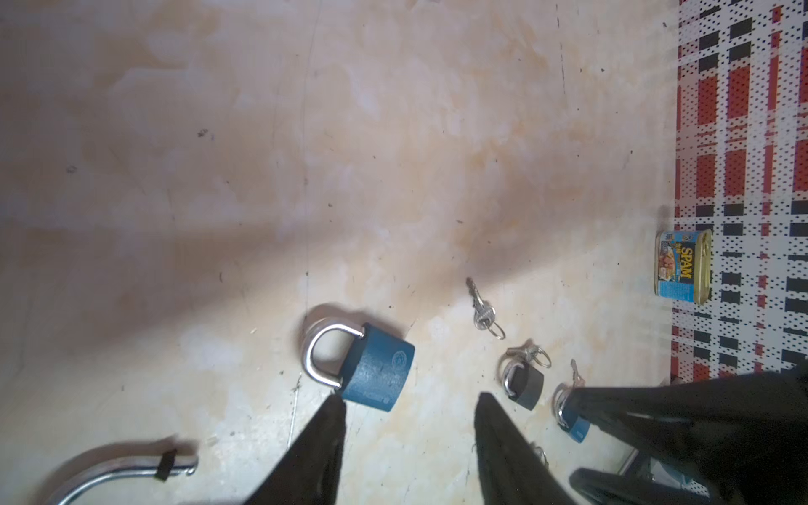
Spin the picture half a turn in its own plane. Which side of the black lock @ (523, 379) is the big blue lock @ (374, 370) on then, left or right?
right
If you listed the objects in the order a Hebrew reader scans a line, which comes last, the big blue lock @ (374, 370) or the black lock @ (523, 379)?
the big blue lock
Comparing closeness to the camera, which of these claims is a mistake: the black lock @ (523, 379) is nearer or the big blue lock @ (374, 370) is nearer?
the black lock is nearer
